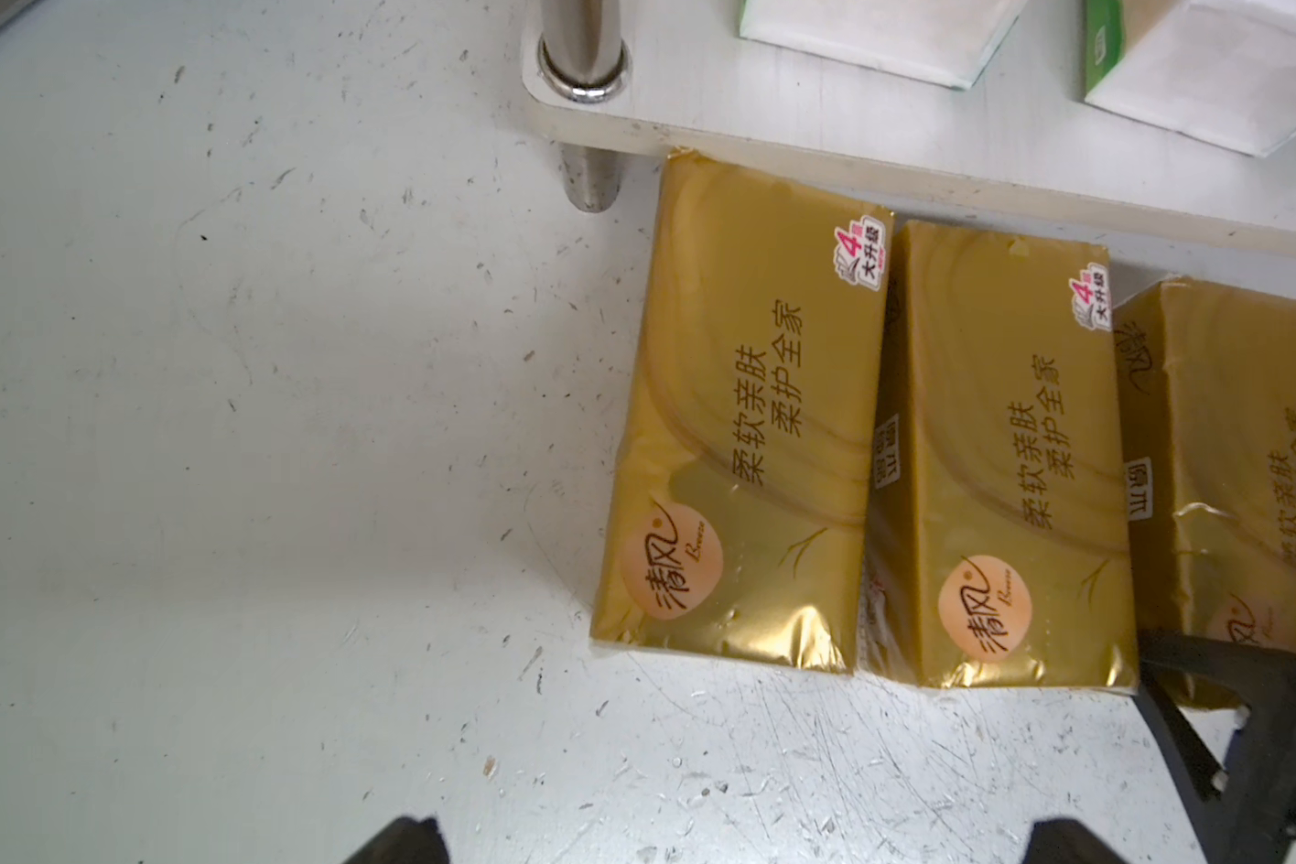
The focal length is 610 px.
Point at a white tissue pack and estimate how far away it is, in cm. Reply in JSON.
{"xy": [901, 14], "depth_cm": 20.6}
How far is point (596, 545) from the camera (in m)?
0.248
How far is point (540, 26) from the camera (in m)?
0.205
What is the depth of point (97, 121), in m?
0.236
